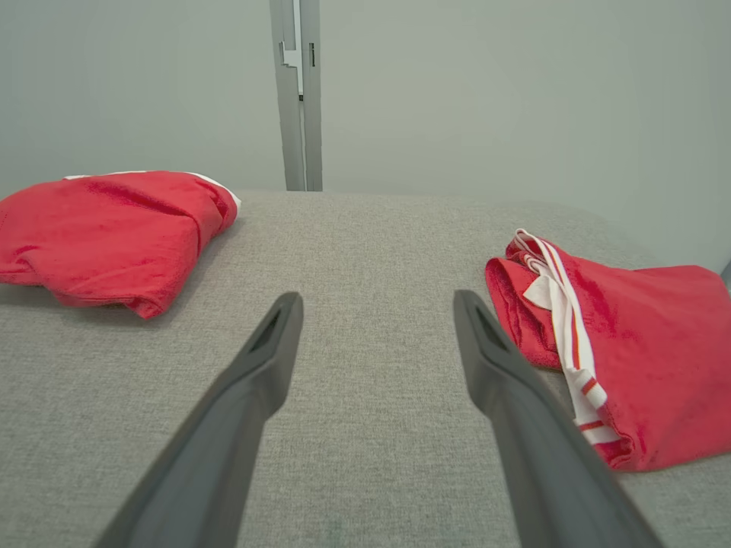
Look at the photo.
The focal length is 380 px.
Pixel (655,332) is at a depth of 0.230 m.
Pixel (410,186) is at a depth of 0.760 m.
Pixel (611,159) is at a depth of 0.714 m.
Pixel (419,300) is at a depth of 0.281 m.
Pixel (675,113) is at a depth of 0.661 m.
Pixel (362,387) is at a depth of 0.215 m.
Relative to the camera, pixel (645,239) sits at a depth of 0.806 m.
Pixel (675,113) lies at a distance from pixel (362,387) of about 0.802 m.
